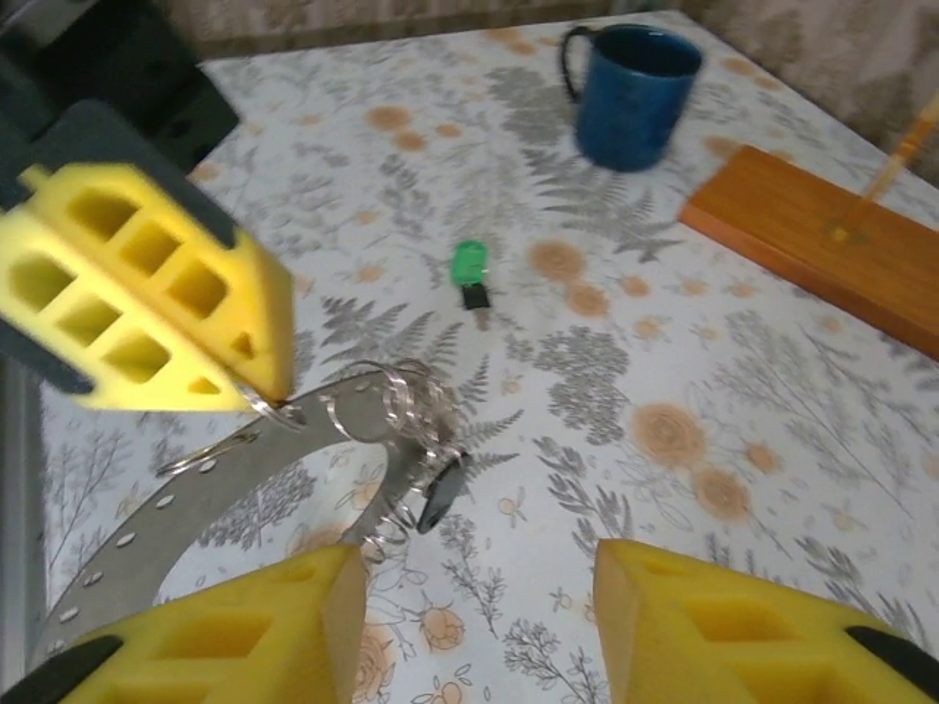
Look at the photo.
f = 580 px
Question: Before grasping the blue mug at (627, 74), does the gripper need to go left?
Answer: no

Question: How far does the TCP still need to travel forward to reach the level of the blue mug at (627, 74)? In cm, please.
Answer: around 38.9 centimeters

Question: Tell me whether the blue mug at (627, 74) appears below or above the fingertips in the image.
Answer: above

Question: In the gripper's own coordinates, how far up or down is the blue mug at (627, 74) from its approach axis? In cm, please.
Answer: up 8.0 centimeters

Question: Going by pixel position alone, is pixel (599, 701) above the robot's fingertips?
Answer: no

